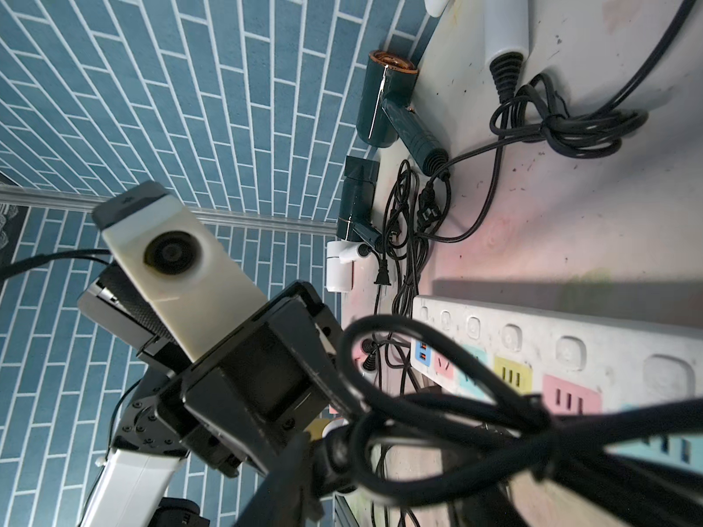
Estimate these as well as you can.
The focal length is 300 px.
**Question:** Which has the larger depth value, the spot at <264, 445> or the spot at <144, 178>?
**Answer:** It's the spot at <144, 178>.

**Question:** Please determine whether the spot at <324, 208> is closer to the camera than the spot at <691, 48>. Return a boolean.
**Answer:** false

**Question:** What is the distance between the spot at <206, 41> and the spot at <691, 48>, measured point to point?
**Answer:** ~21.0 inches

